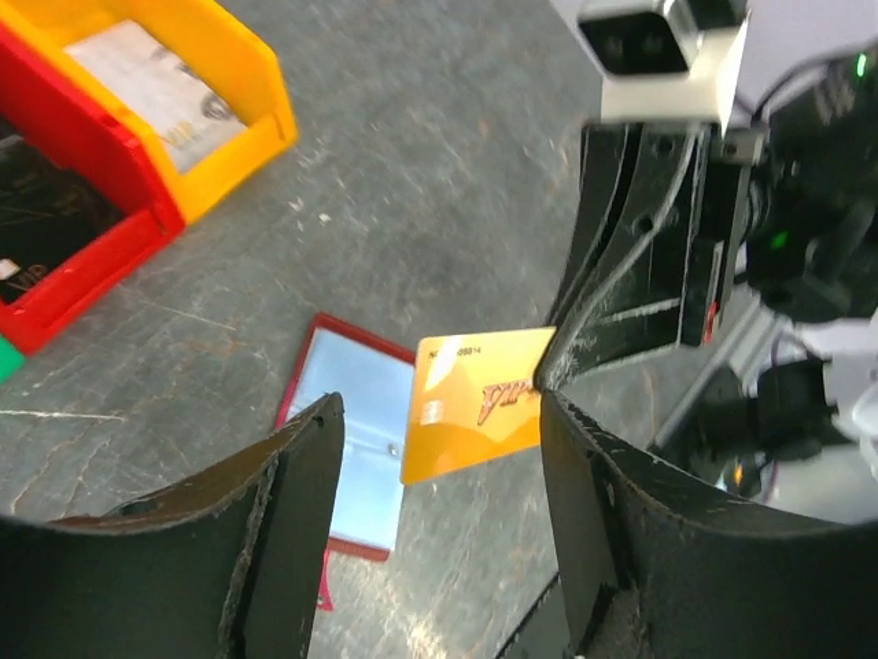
The approach depth from the fingertips to the yellow credit card at pixel (473, 415) is about 2.6 centimetres.
The lateral move that lines the hand up with the yellow credit card at pixel (473, 415) is 1.2 centimetres to the right.
